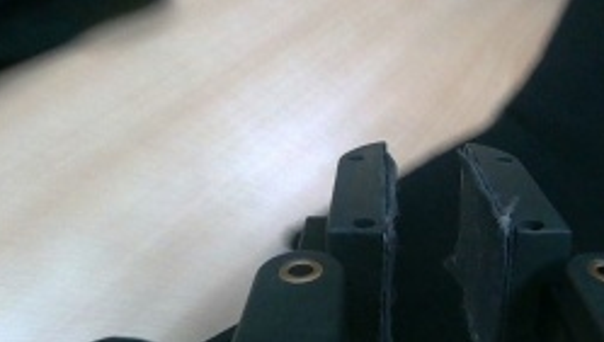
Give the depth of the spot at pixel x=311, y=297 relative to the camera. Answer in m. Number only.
0.063
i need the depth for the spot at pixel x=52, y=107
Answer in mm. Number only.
181
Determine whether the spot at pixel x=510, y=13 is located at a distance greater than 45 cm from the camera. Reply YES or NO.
NO
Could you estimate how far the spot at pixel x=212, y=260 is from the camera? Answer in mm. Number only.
151
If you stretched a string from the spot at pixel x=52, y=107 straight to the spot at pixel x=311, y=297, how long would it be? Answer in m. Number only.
0.147
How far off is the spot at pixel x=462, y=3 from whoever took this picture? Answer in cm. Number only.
23.7
